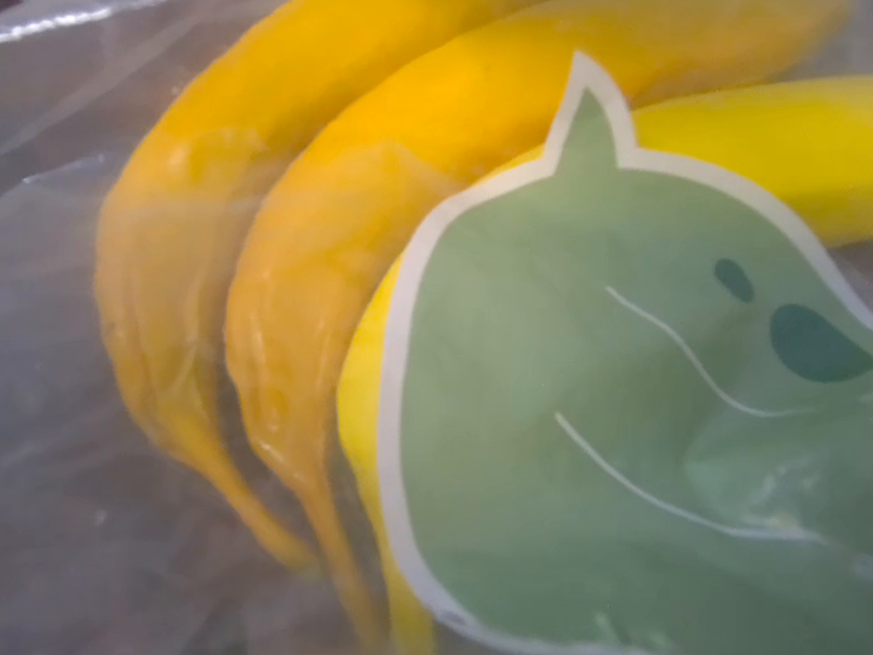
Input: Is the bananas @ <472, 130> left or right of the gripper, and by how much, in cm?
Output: right 1.8 cm
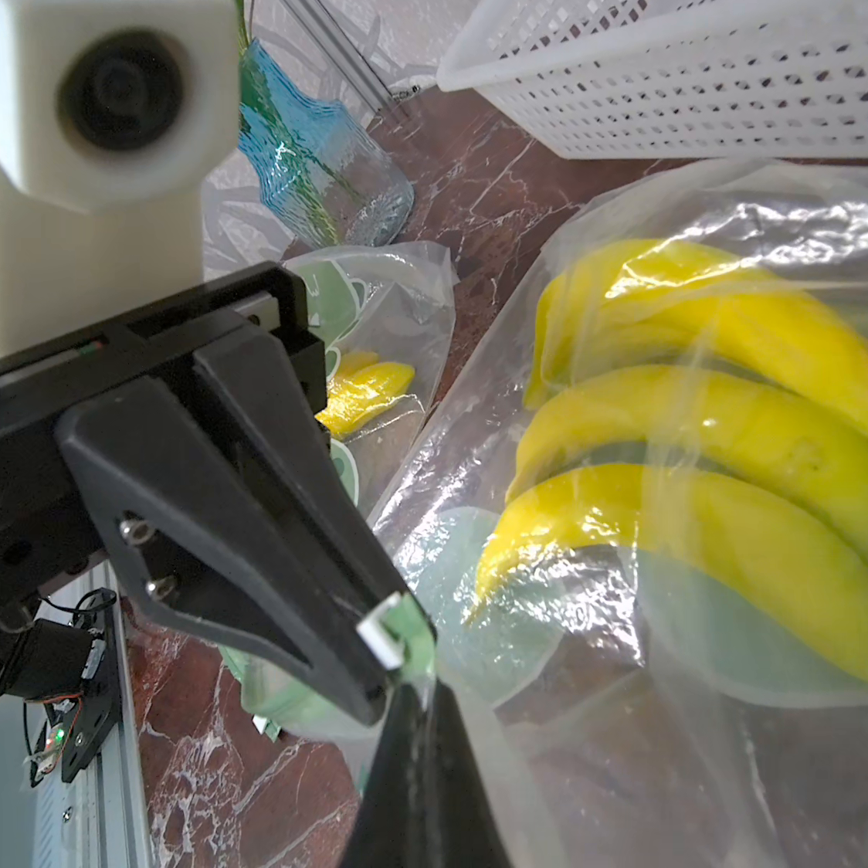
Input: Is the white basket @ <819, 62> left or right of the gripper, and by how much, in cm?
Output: right 14.2 cm
